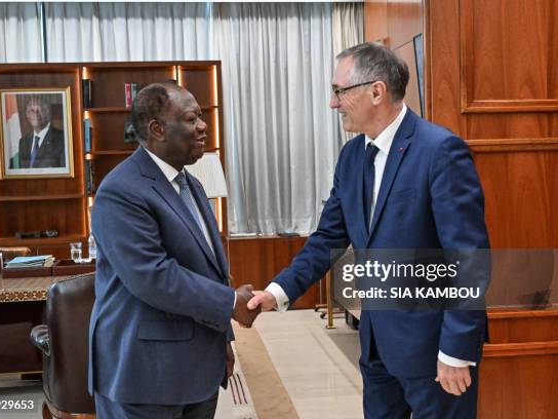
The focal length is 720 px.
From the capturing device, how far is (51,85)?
7.16 m

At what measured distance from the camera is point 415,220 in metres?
1.97

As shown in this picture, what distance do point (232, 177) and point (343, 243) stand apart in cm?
531

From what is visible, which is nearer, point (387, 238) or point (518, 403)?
point (387, 238)

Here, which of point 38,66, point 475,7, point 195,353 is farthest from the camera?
point 38,66

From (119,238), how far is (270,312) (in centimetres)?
553

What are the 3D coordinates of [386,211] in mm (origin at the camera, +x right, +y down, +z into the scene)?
(299, 4, 2014)

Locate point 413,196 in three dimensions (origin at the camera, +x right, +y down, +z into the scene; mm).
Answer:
(366, -35, 1962)

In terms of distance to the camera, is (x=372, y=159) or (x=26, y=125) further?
(x=26, y=125)

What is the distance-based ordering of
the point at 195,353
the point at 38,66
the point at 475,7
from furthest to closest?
the point at 38,66, the point at 475,7, the point at 195,353

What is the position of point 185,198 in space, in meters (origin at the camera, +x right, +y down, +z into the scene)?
(-0.28, -0.03, 2.13)

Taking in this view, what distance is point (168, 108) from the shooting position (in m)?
2.04

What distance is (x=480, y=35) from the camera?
2726 millimetres

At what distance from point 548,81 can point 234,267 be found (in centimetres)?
478

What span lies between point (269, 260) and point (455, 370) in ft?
17.7

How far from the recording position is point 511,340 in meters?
2.83

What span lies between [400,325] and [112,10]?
624 cm

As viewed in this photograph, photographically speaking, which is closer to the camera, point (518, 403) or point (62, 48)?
point (518, 403)

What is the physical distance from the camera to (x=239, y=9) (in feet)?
25.0

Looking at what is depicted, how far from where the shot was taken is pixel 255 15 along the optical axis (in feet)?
25.1

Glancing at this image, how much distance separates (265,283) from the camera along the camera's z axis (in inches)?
284

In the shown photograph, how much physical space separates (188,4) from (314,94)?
64.0 inches

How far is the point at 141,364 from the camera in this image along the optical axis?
1918 mm
